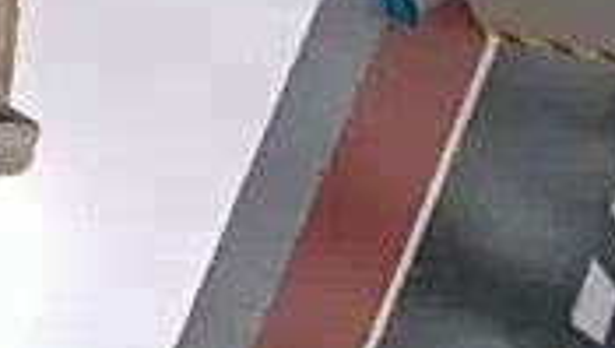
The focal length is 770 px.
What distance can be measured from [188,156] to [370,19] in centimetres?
186.6

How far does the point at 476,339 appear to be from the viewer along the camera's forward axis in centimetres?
437.6

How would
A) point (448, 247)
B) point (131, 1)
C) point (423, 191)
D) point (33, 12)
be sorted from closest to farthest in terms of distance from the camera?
point (33, 12)
point (131, 1)
point (423, 191)
point (448, 247)

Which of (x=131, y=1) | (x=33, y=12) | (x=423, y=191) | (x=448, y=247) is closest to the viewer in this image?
(x=33, y=12)

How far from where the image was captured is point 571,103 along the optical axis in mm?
4546

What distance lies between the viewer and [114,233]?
55.3cm

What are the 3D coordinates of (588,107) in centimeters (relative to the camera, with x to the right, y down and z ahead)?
(173.9, -42.3, 493.5)

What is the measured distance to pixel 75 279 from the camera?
53.3 cm

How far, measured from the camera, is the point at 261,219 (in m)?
2.204

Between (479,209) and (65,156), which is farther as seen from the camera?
(479,209)

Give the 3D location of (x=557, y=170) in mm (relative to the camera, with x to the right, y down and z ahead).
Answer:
(1478, -26, 4735)

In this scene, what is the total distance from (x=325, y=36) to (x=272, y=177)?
43.1cm

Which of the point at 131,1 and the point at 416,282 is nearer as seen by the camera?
the point at 131,1

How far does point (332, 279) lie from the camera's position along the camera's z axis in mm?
2699

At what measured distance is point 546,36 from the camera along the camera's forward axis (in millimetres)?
2955

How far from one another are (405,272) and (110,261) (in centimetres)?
276.3

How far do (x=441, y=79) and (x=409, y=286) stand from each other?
0.916 meters

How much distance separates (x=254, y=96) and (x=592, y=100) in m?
4.672

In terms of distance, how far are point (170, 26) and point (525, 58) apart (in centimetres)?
335.6

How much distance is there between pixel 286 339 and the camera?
254.6cm

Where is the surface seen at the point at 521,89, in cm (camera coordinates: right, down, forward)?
(101.7, -41.0, 376.9)

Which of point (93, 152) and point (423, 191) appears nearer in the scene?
point (93, 152)

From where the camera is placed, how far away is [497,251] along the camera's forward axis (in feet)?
13.872
